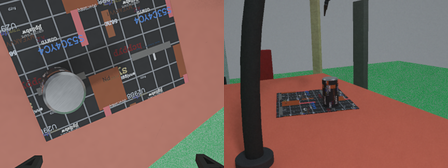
Input: point (150,146) or point (44,119) nearer to camera
Output: point (44,119)
Input: What depth does the camera see the can at (62,90) at?
Output: 14.5 in
Input: Estimate the camera's range to point (97,101).
Output: 20.3 in
Input: Point (163,71) — depth?
Output: 21.9 in
Input: what is distance between the can at (62,90) and point (150,146)
Output: 11.8 in
Input: Find the distance between point (173,112) and the camera.
Output: 22.9 in
Input: Based on this photo, what's the distance between point (163,71) and point (173,112)?
Output: 4.1 in
